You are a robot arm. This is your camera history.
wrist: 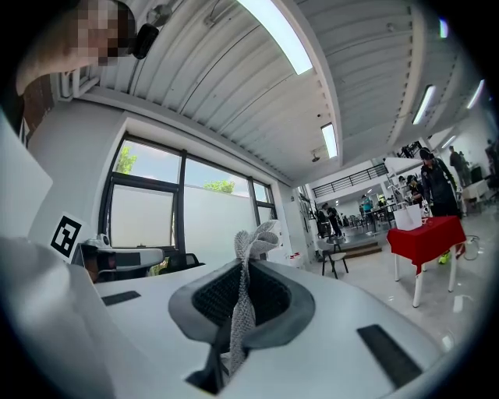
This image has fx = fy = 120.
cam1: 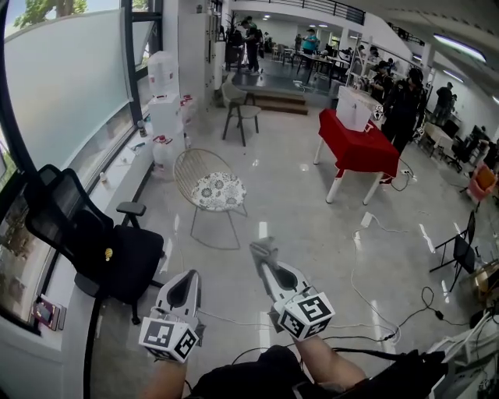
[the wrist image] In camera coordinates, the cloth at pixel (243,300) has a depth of 0.09 m.
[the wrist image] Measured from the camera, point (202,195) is 1.85 m away.
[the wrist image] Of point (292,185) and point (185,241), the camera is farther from point (292,185).
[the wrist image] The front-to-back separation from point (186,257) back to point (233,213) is 1.02 m.
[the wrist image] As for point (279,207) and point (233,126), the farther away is point (279,207).
